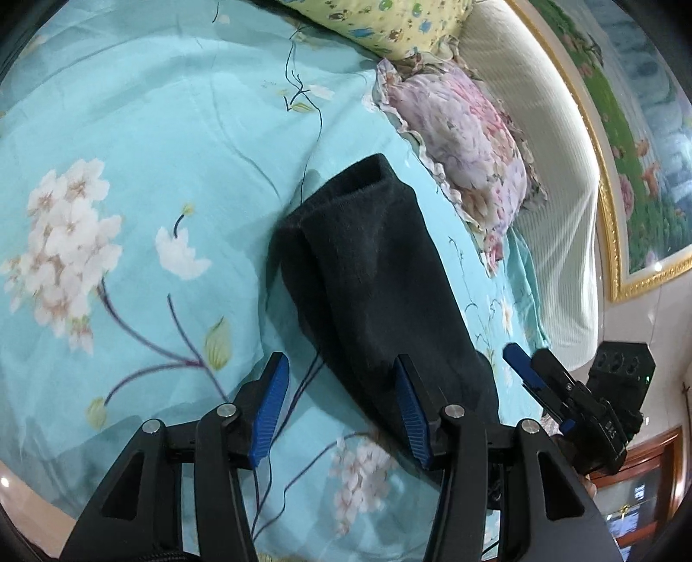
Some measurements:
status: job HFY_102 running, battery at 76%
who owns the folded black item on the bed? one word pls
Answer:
Unknown
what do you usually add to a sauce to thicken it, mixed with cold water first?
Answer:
Cornstarch
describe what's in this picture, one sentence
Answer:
A gripper with blue pads is over a folded black item on a light blue floral bedspread, with two patterned pillows and a gold-framed picture further back.
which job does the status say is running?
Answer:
The job running is HFY_102.
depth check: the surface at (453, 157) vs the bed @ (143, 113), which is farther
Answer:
The surface at (453, 157).
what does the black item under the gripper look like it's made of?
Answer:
Soft fabric
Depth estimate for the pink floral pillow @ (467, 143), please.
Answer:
14.6 inches.
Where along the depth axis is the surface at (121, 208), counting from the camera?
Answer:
3.0 inches.
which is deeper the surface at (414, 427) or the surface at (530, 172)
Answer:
The surface at (530, 172).
